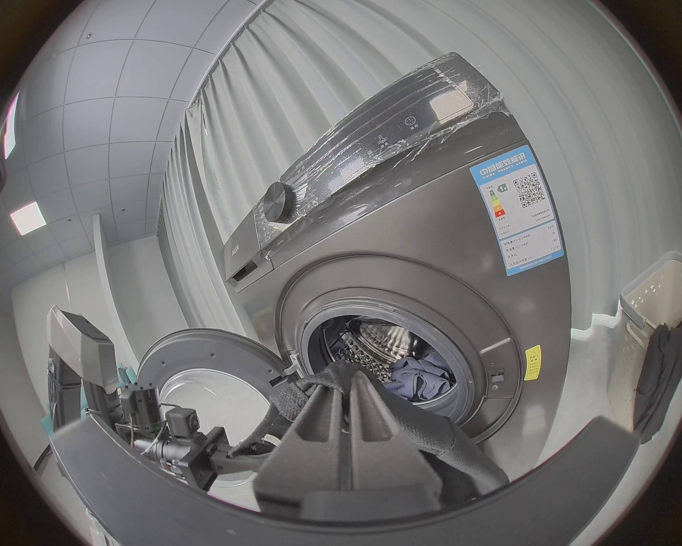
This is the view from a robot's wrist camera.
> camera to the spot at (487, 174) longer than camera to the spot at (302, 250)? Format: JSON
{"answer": false}
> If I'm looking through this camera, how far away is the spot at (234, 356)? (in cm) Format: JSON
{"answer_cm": 32.6}
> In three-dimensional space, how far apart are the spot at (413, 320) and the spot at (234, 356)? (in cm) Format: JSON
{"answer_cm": 34.4}
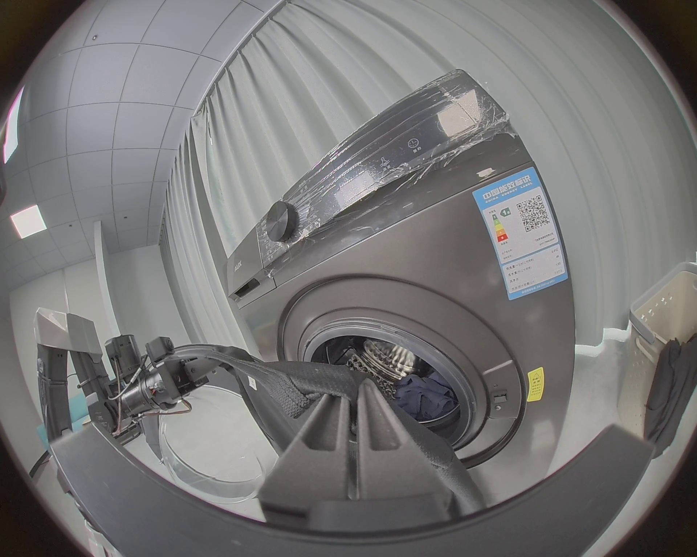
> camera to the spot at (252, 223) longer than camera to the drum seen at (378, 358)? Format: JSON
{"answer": true}
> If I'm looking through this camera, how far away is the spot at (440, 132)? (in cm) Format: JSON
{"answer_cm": 13.4}
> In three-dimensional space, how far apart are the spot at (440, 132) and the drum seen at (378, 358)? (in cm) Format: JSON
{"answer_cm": 64.4}
